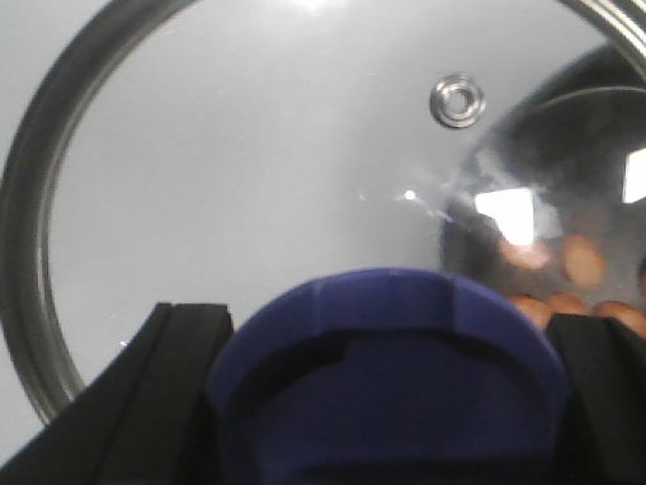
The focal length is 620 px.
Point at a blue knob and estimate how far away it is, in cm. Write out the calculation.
Position in the image: (390, 401)
Edges: (213, 406), (565, 406)
Span in the image = 565 - 213 = 352 px
Actual span ≈ 5.1 cm
Distance from the camera = focal length · actual span / span in the image = 620 · 5.1 / 352 = 9.0 cm
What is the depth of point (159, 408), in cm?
8.3
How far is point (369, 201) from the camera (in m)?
0.304
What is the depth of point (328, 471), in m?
0.092
